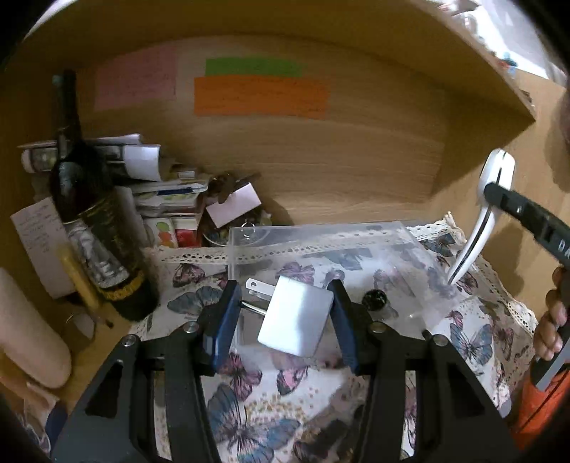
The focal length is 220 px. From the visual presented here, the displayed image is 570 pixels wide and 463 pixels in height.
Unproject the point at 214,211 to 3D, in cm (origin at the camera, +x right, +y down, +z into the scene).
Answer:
(-9.6, -2.5, 29.1)

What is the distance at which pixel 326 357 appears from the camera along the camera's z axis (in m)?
0.207

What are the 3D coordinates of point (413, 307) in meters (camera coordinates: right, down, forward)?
(0.187, 0.113, 0.265)

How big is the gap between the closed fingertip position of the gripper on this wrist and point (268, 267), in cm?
19.0

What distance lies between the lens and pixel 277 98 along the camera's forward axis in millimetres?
286

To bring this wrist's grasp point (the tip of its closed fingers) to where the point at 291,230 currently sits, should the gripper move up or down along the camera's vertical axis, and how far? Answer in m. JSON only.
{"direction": "up", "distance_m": 0.034}

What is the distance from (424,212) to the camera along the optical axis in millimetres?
485

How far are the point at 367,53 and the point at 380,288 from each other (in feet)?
1.253

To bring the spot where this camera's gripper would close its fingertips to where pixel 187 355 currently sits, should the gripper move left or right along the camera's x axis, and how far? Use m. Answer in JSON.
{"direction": "left", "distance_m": 0.032}

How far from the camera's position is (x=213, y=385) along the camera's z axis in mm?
169

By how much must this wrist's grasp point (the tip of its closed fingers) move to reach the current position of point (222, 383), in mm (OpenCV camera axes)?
(-62, 119, 42)

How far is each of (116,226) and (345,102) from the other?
0.364 meters

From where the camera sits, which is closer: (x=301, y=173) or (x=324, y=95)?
(x=324, y=95)

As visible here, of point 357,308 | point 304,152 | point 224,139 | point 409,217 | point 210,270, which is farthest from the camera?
point 409,217

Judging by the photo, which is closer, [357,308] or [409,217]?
[357,308]

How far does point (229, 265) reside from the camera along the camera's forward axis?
22.1cm

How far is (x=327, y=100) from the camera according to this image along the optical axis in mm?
302

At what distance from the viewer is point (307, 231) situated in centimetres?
29.9

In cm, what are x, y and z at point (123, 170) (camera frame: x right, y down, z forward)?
(-17.5, -6.4, 18.4)

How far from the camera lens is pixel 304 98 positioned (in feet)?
0.964

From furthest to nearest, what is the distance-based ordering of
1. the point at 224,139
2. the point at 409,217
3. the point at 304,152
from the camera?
the point at 409,217 → the point at 304,152 → the point at 224,139

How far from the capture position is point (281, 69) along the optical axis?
260 mm

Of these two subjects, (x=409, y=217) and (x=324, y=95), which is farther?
(x=409, y=217)

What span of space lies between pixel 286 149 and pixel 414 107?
0.276 metres

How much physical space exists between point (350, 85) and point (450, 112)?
0.275m

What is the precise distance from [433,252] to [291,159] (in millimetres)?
338

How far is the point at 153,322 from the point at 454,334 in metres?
0.405
